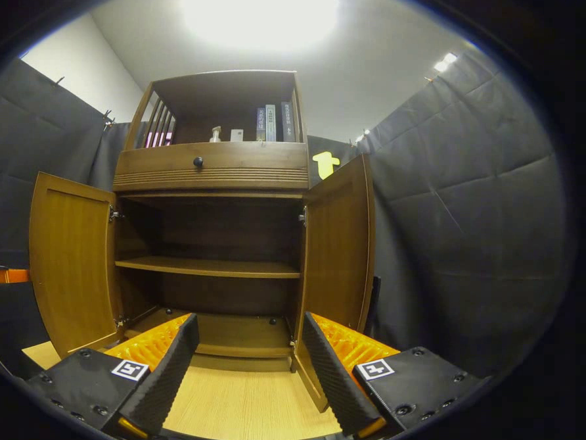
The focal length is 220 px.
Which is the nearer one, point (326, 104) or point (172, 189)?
point (172, 189)

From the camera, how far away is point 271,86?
0.68 meters

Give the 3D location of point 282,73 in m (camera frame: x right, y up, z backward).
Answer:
(-0.004, 0.623, -0.619)

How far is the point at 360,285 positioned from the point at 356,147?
155.0 cm

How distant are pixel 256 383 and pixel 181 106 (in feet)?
4.10

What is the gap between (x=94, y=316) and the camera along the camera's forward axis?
0.31 meters

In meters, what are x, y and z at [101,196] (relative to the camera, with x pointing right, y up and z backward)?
(-0.477, 0.077, -0.367)

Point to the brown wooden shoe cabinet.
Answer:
(213, 164)

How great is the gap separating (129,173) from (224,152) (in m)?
0.28

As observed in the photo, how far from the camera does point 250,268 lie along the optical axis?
0.56 meters

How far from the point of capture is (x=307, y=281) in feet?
1.61

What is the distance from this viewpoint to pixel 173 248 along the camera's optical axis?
0.73 m

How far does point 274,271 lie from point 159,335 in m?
0.45

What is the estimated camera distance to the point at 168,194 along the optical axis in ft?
1.53

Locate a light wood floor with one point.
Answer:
[249, 394]

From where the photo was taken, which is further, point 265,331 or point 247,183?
point 265,331

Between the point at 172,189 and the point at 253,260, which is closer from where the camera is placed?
the point at 172,189

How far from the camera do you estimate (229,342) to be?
0.53m

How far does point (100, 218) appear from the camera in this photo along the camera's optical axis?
373 mm
